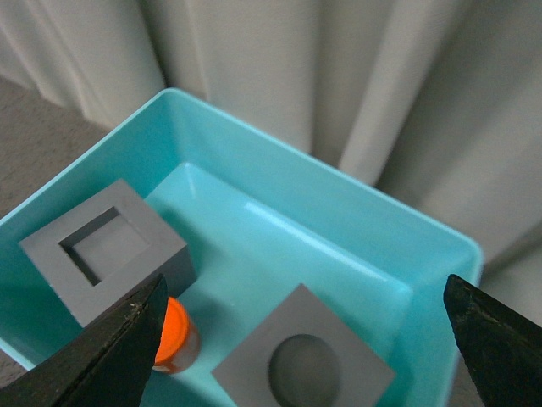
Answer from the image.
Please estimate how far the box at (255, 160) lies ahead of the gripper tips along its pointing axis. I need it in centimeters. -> 23.4 cm.
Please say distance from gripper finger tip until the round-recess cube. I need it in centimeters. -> 16.1 cm.
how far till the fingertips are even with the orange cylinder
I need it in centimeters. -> 8.0 cm.
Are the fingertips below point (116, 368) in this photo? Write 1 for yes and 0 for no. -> 0.
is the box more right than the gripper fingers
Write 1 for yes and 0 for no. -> 0
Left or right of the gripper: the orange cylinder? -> Left.
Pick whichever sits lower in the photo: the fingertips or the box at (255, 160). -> The fingertips.
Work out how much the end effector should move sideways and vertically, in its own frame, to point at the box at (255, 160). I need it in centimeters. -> Left 2.5 cm and down 5.7 cm.
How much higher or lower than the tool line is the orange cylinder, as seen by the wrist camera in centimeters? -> Down 11.7 cm.
